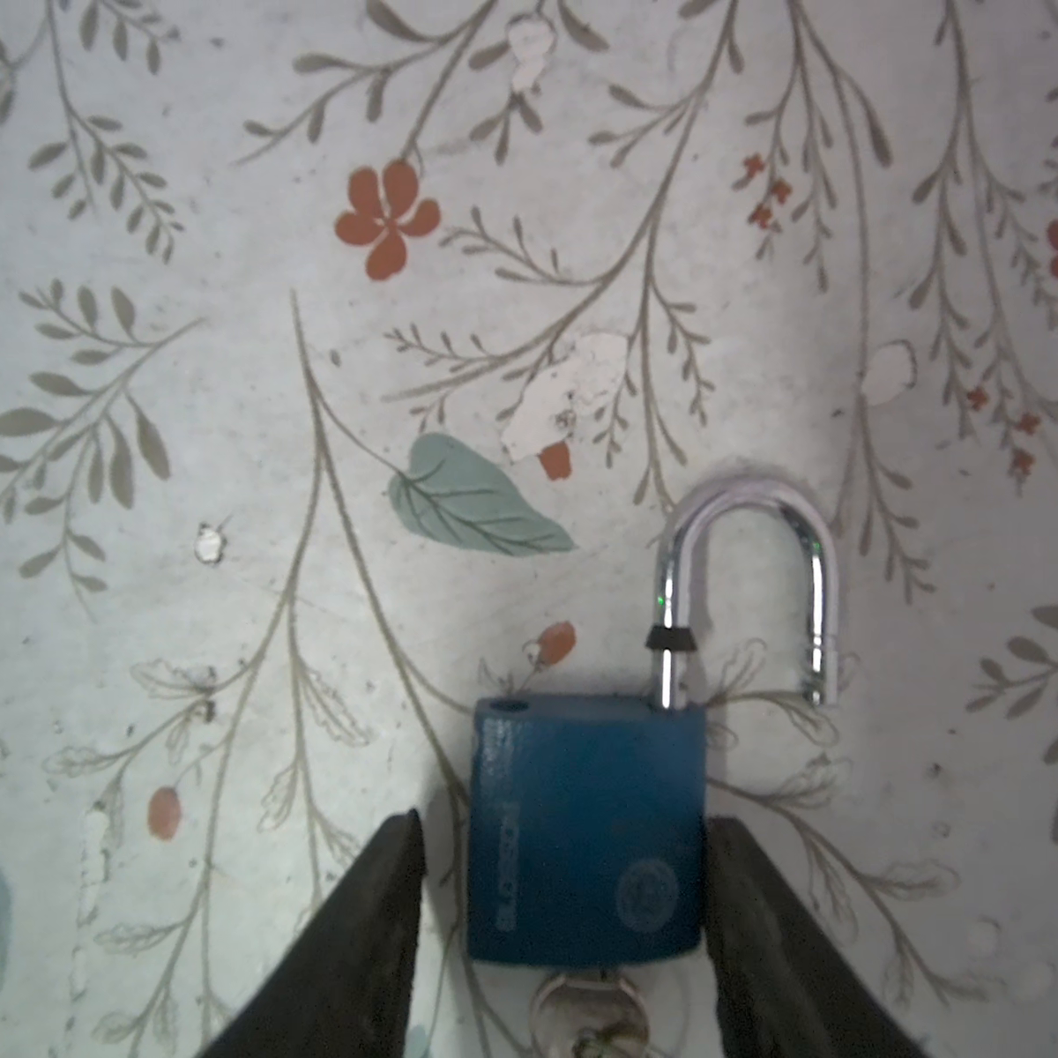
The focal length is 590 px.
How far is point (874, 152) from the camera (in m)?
0.108
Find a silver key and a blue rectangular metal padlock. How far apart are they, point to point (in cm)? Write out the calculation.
Silver key: at (584, 1008), depth ≈ 9.7 cm
Blue rectangular metal padlock: at (588, 880), depth ≈ 8.9 cm
Offset in the image plane ≈ 2.4 cm
Depth offset = 9.7 − 8.9 = 0.8 cm
Distance = √(offset in the image plane² + depth offset²) = √(2.4² + 0.8²) = 2.5 cm
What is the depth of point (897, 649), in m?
0.105
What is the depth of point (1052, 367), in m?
0.107
